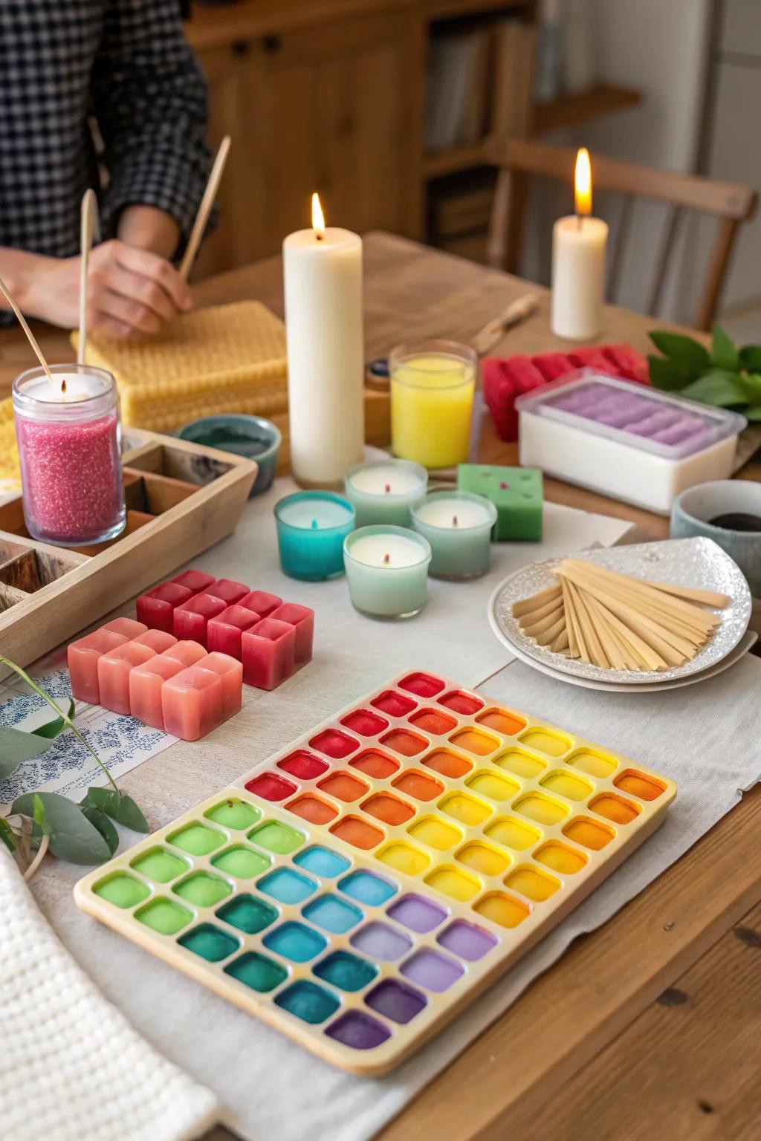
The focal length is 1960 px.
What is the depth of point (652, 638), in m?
1.201
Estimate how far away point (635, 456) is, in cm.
136.6
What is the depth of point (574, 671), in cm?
117.7
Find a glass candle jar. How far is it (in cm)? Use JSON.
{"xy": [70, 453], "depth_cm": 122.9}
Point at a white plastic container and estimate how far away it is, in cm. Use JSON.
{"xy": [626, 437], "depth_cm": 137.8}
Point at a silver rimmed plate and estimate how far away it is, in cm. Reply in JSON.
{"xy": [639, 565], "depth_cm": 127.1}
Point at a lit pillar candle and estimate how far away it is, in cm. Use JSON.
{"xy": [324, 351], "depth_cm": 135.9}
